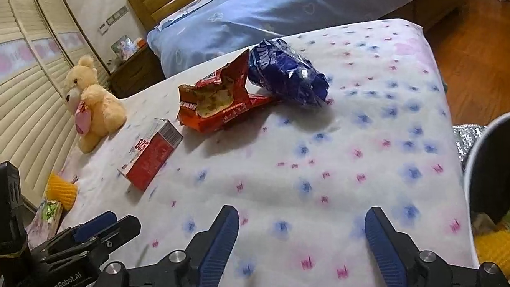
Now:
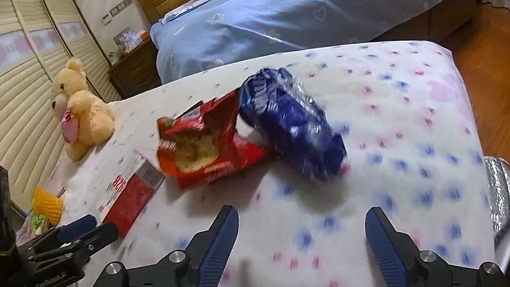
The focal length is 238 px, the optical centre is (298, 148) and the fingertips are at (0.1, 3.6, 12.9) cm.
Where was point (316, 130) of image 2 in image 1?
[305, 71]
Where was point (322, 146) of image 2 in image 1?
[310, 78]
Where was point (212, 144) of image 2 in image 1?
[227, 95]
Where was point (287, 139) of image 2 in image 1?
[285, 79]
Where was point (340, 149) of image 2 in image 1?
[324, 82]
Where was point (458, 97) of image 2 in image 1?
[419, 52]
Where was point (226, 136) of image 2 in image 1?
[239, 85]
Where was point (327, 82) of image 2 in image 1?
[314, 53]
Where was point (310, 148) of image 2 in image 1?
[302, 80]
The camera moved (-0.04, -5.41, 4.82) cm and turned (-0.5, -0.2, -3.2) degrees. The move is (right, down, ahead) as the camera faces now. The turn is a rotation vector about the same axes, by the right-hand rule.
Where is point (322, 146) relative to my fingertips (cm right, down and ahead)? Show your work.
Same point in image 1: (310, 78)
Lens distortion: small
With the camera's turn undone = (310, 78) rotated by (0.5, 0.2, 3.2) degrees = (315, 77)
Shift in y = 77 − 146 = -69 px
Pixels from centre = 77 − 148 = -71 px
Depth = (focal length × move down − pixels from centre × move ahead) / shift = (238 × (-5.41) − (-71) × 4.82) / (-69) = (-1287.58 − (-342.22)) / (-69) = -945.36 / (-69) = 13.7 cm
Right of the camera = (x − centre x) × depth / focal length = (322 − 298) × 13.7 / 238 = 1.4 cm
Down from the camera = (y − centre y) × depth / focal length = (146 − 148) × 13.7 / 238 = -0.1 cm
From the fingertips = (right, down, depth) − fingertips = (1.4, -0.1, 13.7) − (0.1, 3.6, 12.9) = (1.3, -3.7, 0.8) cm
Between the fingers? no
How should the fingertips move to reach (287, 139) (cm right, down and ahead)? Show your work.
Same point in image 1: (285, 79)
Lens distortion: small
With the camera's turn undone = (285, 79) rotated by (0.5, 0.2, 3.2) degrees = (290, 76)
Shift in y = 76 − 139 = -63 px
Pixels from centre = 76 − 148 = -72 px
Depth = (focal length × move down − pixels from centre × move ahead) / shift = (238 × (-5.41) − (-72) × 4.82) / (-63) = (-1287.58 − (-347.04)) / (-63) = -940.54 / (-63) = 14.9 cm
Right of the camera = (x − centre x) × depth / focal length = (287 − 298) × 14.9 / 238 = -0.7 cm
Down from the camera = (y − centre y) × depth / focal length = (139 − 148) × 14.9 / 238 = -0.6 cm
From the fingertips = (right, down, depth) − fingertips = (-0.7, -0.6, 14.9) − (0.1, 3.6, 12.9) = (-0.8, -4.2, 2.0) cm
Between the fingers? no
